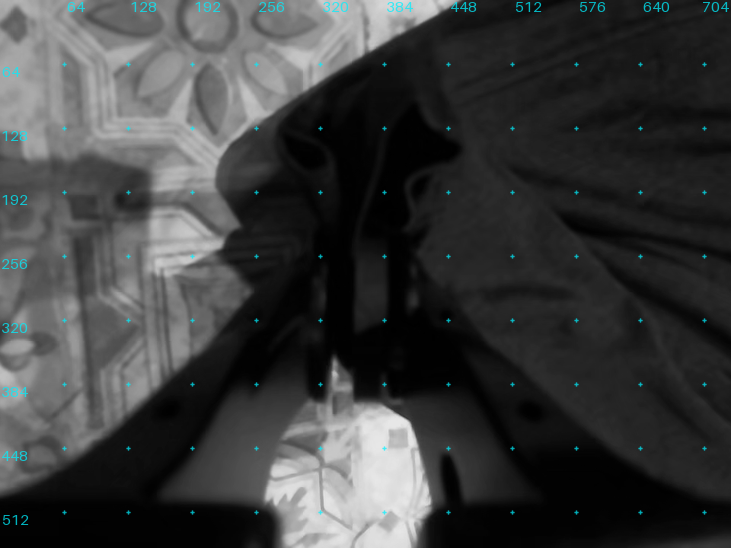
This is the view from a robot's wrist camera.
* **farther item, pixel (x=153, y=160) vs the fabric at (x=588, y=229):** the fabric at (x=588, y=229)
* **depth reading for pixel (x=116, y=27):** 11.8 cm
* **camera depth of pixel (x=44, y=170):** 11.5 cm
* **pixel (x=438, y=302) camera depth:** 9.1 cm
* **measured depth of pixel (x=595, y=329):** 14.7 cm
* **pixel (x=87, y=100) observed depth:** 11.7 cm
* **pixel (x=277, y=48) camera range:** 12.9 cm
